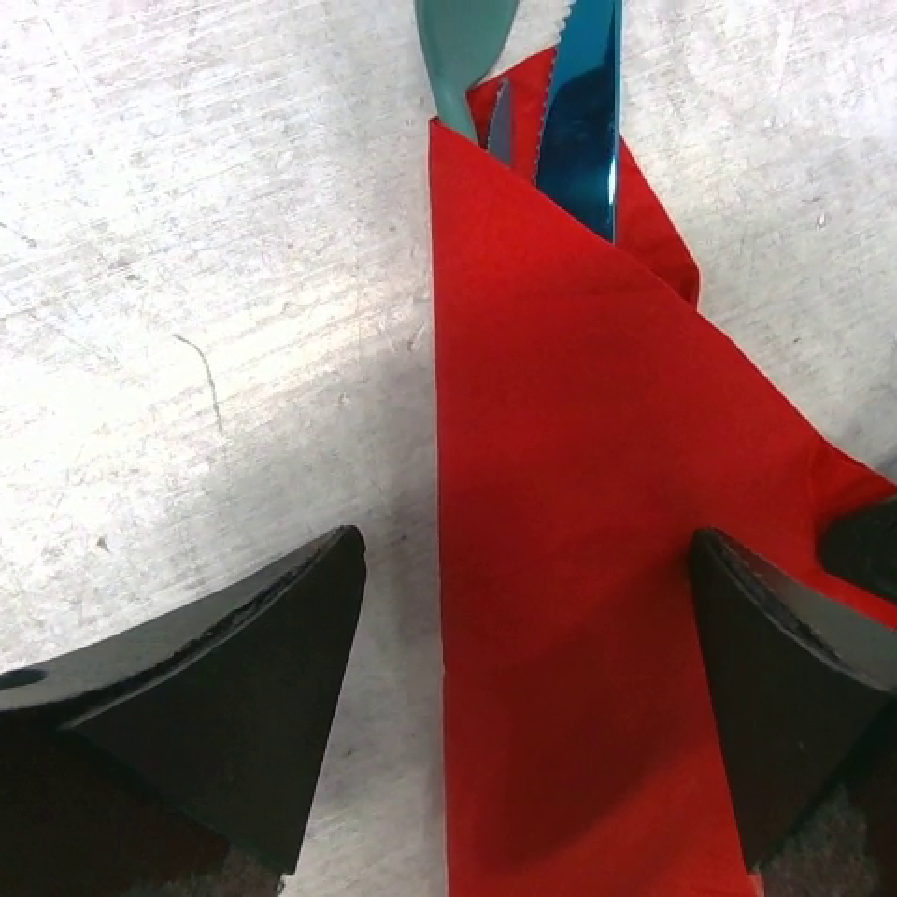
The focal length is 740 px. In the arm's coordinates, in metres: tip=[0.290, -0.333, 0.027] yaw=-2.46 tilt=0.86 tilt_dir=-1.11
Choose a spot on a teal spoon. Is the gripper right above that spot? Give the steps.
Teal spoon: at (462, 32)
Where the gripper would land: (523, 538)
Offset right in the image ≈ -0.013 m
Offset up in the image ≈ 0.103 m
Image right, in the arm's axes = (cos(yaw), sin(yaw)) = (cos(-2.46), sin(-2.46)) = (-0.777, -0.630)
Image up, in the arm's axes = (-sin(yaw), cos(yaw)) = (0.630, -0.777)
Move = offset right × image right + offset up × image up = -0.013 × (-0.777, -0.630) + 0.103 × (0.630, -0.777) = (0.075, -0.072) m
New position = tip + move = (0.290, -0.333) + (0.075, -0.072) = (0.365, -0.405) m
Length of the move = √(0.075² + (-0.072)²) = 0.104 m
Lined up (within 0.02 m)? 0.104 ≥ 0.02, so no
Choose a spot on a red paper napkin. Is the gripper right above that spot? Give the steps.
Red paper napkin: at (612, 428)
Where the gripper would land: (523, 538)
Offset right in the image ≈ 0.018 m
Offset up in the image ≈ 0.023 m
Image right, in the arm's axes = (cos(yaw), sin(yaw)) = (cos(-2.46), sin(-2.46)) = (-0.777, -0.630)
Image up, in the arm's axes = (-sin(yaw), cos(yaw)) = (0.630, -0.777)
Move = offset right × image right + offset up × image up = 0.018 × (-0.777, -0.630) + 0.023 × (0.630, -0.777) = (0.001, -0.029) m
New position = tip + move = (0.290, -0.333) + (0.001, -0.029) = (0.291, -0.362) m
Length of the move = √(0.001² + (-0.029)²) = 0.029 m
Lined up (within 0.02 m)? 0.029 ≥ 0.02, so no
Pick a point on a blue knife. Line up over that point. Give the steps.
Blue knife: at (578, 144)
Where the gripper would land: (523, 538)
Offset right in the image ≈ 0.011 m
Offset up in the image ≈ 0.082 m
Image right, in the arm's axes = (cos(yaw), sin(yaw)) = (cos(-2.46), sin(-2.46)) = (-0.777, -0.630)
Image up, in the arm's axes = (-sin(yaw), cos(yaw)) = (0.630, -0.777)
Move = offset right × image right + offset up × image up = 0.011 × (-0.777, -0.630) + 0.082 × (0.630, -0.777) = (0.043, -0.071) m
New position = tip + move = (0.290, -0.333) + (0.043, -0.071) = (0.333, -0.404) m
Length of the move = √(0.043² + (-0.071)²) = 0.083 m
Lined up before moving (within 0.02 m)? 0.083 ≥ 0.02, so no
